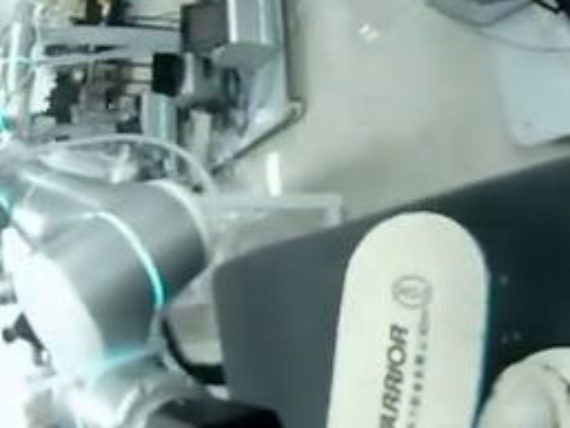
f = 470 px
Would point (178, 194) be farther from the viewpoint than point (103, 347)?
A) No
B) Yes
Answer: B
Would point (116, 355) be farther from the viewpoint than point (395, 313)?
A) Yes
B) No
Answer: A
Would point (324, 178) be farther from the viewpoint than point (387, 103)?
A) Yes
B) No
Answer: A
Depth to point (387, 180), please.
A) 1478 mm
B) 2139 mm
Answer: A
